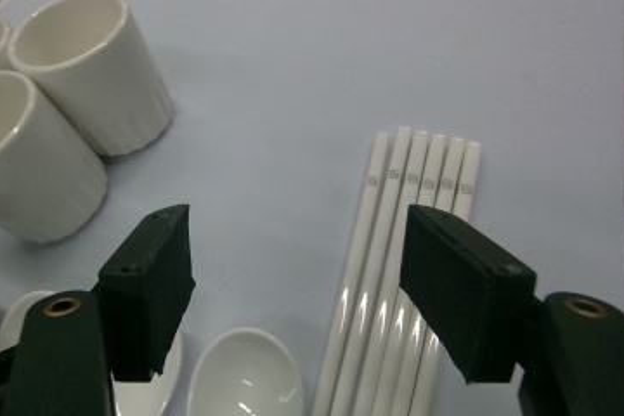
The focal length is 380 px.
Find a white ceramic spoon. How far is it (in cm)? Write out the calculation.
Pixel: (245, 383)
Opposite edges: (195, 371), (297, 371)
Span in pixels = 297 - 195 = 102 px
Physical span ≈ 4.1 cm
Depth = focal length · physical span / span in pixels = 380 · 4.1 / 102 = 15.3 cm
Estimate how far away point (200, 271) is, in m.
0.183
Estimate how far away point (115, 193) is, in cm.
21.6
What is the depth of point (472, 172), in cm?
17.8
